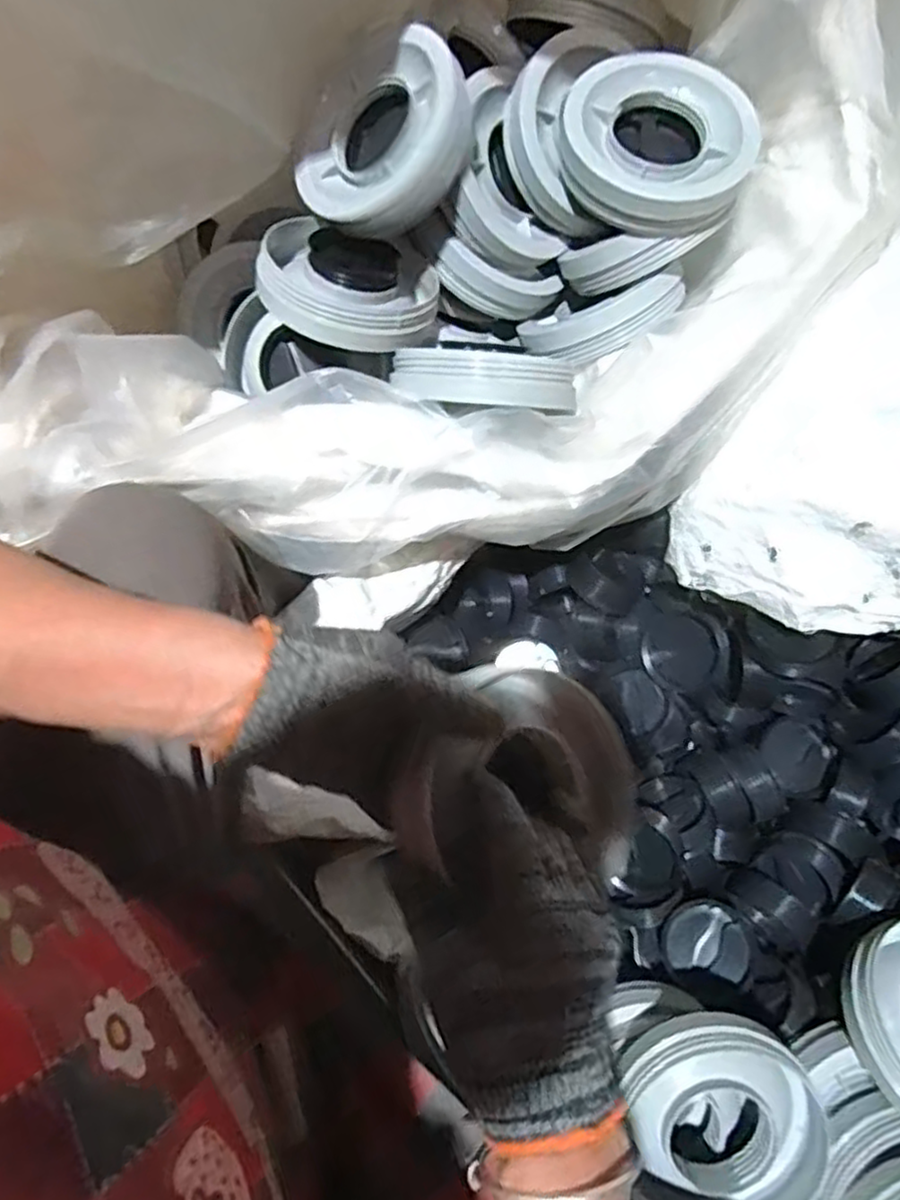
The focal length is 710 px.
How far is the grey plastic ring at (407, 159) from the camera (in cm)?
49.2
